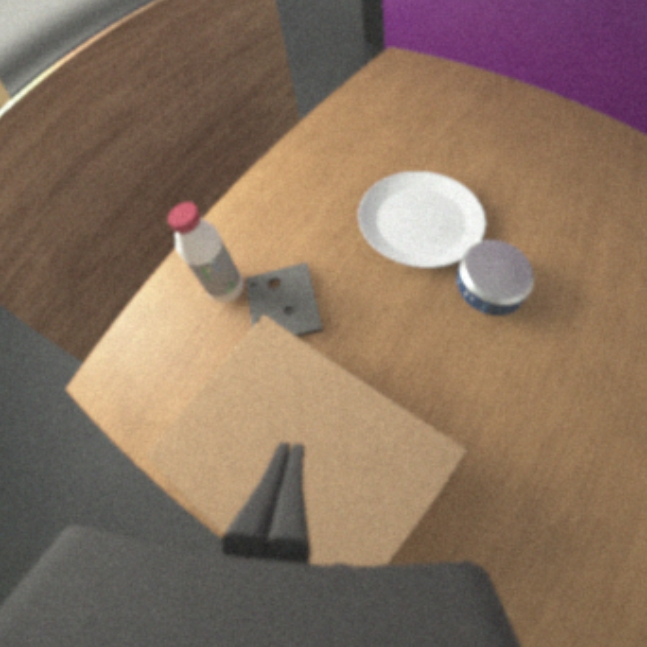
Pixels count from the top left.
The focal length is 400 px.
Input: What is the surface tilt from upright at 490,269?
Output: 90 deg.
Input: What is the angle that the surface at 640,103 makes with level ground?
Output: 90 deg.
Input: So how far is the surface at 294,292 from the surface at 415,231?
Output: 17 cm.
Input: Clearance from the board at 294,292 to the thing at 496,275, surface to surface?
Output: 16 cm.
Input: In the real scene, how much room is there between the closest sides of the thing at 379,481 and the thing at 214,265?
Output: 9 cm.
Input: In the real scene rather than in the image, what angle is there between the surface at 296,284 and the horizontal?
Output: 0 deg.
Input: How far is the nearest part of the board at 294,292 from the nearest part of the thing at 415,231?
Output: 7 cm.
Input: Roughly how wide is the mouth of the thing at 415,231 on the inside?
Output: 16 cm.
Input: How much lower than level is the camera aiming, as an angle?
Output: 62 deg.
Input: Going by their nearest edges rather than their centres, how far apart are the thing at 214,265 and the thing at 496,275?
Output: 25 cm.
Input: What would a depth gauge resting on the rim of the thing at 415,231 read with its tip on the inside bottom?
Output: 1 cm.
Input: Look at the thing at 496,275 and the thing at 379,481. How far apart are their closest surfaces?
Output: 15 cm.
